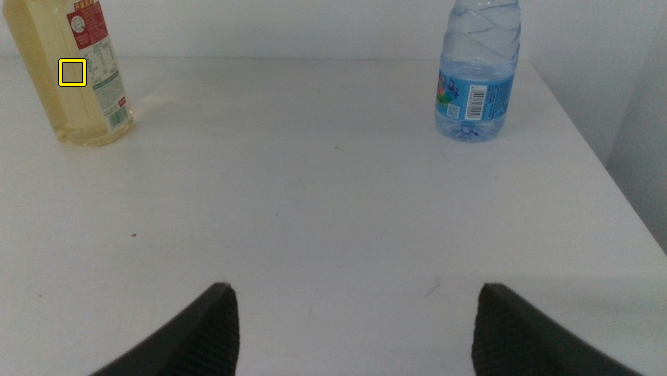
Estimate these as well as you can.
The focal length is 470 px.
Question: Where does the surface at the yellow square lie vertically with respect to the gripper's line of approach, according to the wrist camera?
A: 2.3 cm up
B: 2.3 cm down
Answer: A: 2.3 cm up

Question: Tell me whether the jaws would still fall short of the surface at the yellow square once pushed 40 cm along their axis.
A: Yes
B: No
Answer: B: No

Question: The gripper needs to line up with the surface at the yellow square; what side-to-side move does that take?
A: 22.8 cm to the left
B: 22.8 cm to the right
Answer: A: 22.8 cm to the left

